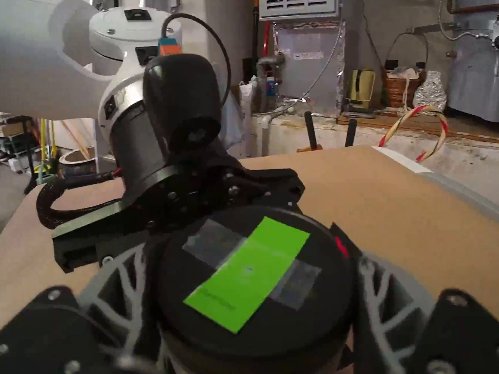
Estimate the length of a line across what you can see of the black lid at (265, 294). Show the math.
True size ≈ 6.1 cm
Edge pixels: (156, 299), (354, 291)
Apparent size = √((354 - 156)² + (299 - 291)²) = 198 px
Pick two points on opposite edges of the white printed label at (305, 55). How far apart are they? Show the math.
True size ≈ 15.5 cm
Edge pixels: (292, 56), (323, 55)
Apparent size = √((323 - 292)² + (56 - 55)²) = 31 px
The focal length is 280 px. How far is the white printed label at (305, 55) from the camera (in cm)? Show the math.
Distance = focal length · true size / apparent size = 280 · 15.5 / 31 = 140.0 cm
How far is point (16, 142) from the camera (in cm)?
237.8
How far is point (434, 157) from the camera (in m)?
1.073
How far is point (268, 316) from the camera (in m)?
0.075
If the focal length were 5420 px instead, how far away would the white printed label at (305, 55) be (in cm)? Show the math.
Distance = focal length · true size / apparent size = 5420 · 15.5 / 31 = 2710.0 cm
